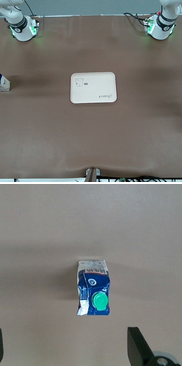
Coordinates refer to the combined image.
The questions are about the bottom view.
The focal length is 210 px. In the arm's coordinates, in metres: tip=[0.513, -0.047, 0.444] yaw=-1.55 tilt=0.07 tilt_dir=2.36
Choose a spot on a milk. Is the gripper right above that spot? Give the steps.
Milk: pixel (93, 295)
Going straight down, the gripper lands at: (81, 249)
Error right in the picture ~ 0.028 m
Error up in the picture ~ -0.065 m
Picture right, in the arm's axes = (cos(yaw), sin(yaw)) = (cos(-1.55), sin(-1.55)) = (0.021, -1.000)
Picture up, in the arm's axes = (-sin(yaw), cos(yaw)) = (1.000, 0.021)
Move = error right * picture right + error up * picture up = 0.028 * (0.021, -1.000) + (-0.065) * (1.000, 0.021) = (-0.064, -0.029) m
Target = tip + move = (0.513, -0.047) + (-0.064, -0.029) = (0.449, -0.076) m
Distance to move = sqrt((-0.064)**2 + (-0.029)**2) = 0.070 m
Lined up (within 0.02 m)? 0.070 >= 0.02, so no
